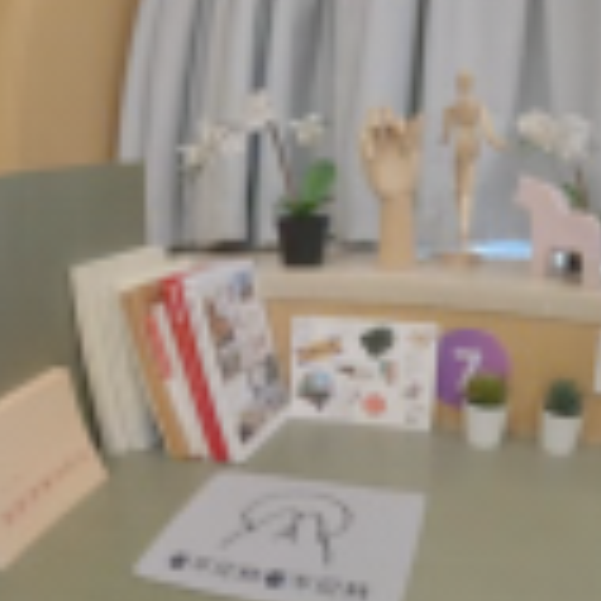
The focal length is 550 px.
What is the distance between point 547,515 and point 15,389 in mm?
616

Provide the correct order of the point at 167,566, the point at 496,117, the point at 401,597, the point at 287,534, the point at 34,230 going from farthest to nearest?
1. the point at 496,117
2. the point at 34,230
3. the point at 287,534
4. the point at 167,566
5. the point at 401,597

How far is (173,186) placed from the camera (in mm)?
1164

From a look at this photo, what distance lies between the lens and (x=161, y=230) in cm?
116.9

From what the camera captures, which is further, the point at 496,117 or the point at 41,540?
the point at 496,117

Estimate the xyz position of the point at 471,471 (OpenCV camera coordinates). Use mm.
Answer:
(204, 200, 616)

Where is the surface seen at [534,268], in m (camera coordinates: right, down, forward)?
(0.333, -0.059, 0.760)

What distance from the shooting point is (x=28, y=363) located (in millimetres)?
603

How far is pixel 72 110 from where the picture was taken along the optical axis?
1.010 metres

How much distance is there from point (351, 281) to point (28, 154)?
2.184 feet

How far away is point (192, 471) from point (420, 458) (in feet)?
0.938

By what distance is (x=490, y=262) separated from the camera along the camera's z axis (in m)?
0.878

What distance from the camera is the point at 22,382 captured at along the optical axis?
59.4 centimetres

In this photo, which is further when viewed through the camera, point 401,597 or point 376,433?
point 376,433

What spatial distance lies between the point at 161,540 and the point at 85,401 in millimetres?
266

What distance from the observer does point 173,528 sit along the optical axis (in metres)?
0.536

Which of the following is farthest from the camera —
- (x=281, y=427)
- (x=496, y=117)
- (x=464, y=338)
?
(x=496, y=117)

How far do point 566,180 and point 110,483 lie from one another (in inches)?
38.19

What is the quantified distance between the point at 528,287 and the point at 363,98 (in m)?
0.518

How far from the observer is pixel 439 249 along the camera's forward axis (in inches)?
39.44

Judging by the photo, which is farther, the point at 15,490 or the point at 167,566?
the point at 15,490

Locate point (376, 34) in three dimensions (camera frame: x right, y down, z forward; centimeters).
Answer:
(11.7, -52.4, 97.0)

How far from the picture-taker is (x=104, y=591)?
0.438m
